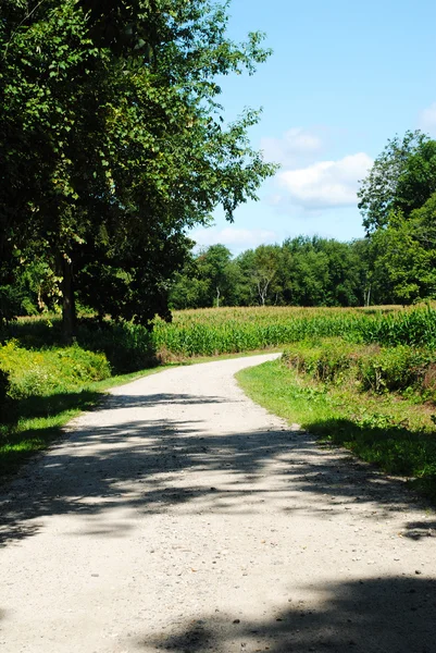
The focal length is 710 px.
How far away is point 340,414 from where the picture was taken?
47.2ft

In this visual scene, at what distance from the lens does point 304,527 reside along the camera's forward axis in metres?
5.92

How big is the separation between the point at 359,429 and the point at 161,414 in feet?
17.6

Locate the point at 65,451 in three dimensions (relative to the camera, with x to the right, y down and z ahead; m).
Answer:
(-2.30, 1.88, 10.68)

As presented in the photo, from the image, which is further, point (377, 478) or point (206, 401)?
point (206, 401)

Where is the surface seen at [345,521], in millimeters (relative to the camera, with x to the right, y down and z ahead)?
(1084, 1664, 6031)

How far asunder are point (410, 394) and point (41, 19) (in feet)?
38.4

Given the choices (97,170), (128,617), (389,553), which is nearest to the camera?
(128,617)

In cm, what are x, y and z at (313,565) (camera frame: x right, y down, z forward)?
(67, 166, 493)

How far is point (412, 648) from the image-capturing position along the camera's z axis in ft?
11.8

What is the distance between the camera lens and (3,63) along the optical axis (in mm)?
11133

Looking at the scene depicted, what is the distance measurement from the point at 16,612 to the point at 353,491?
3.91 m

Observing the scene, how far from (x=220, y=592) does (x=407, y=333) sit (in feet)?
84.5

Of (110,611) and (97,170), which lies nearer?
(110,611)

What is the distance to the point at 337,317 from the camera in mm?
62500

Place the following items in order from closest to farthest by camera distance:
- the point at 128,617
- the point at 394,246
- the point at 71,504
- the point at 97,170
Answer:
the point at 128,617, the point at 71,504, the point at 97,170, the point at 394,246

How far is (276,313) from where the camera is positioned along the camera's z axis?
216 feet

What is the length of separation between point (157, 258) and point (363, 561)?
3098cm

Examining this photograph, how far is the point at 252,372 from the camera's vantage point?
90.8 ft

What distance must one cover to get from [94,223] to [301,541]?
70.7ft

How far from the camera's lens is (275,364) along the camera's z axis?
102 feet

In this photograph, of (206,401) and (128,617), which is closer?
(128,617)

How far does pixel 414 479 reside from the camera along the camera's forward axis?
7609 millimetres
